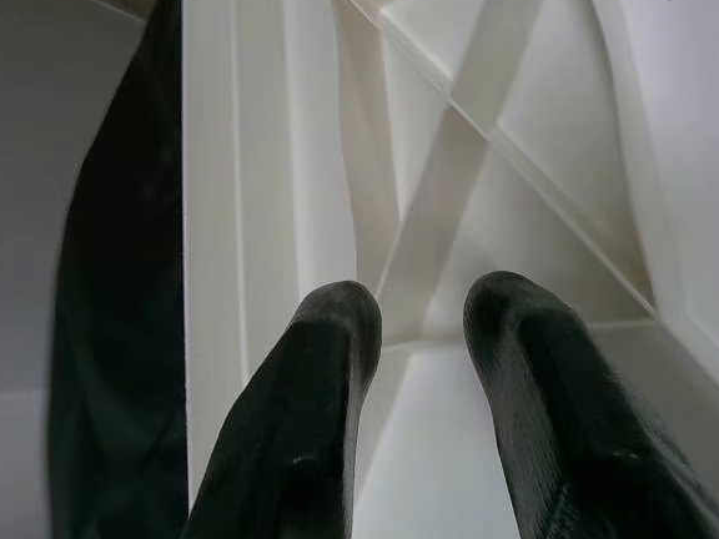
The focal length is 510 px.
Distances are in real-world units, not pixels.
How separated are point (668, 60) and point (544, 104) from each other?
1.09 inches

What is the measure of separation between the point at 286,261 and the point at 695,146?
130mm

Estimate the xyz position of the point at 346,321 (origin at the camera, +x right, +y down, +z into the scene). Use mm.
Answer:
(-2, 8, 80)

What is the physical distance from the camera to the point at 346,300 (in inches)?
3.49

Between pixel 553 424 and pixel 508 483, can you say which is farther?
pixel 508 483

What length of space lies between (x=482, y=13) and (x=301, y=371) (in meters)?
0.111

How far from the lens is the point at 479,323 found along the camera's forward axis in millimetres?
92

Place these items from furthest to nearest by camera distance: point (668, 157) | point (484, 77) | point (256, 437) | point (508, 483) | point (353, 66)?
point (353, 66) > point (484, 77) > point (668, 157) > point (508, 483) > point (256, 437)

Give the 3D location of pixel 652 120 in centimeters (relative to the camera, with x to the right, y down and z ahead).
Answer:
(6.2, -3.2, 10.7)

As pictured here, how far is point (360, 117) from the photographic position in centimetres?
16.7

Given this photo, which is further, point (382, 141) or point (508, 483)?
point (382, 141)

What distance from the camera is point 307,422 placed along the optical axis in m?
0.062

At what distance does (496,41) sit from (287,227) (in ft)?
0.315

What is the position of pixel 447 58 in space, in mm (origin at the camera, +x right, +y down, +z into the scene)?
(26, -62, 148)

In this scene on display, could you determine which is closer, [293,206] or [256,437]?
[256,437]

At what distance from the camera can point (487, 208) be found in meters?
0.134

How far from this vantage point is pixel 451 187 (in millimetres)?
140

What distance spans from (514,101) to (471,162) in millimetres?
19

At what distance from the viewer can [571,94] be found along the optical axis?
0.400ft

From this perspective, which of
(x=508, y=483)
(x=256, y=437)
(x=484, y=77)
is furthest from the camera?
(x=484, y=77)

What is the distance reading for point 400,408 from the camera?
0.135m

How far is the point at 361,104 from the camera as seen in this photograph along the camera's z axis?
0.167 m

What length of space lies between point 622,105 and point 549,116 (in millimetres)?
17
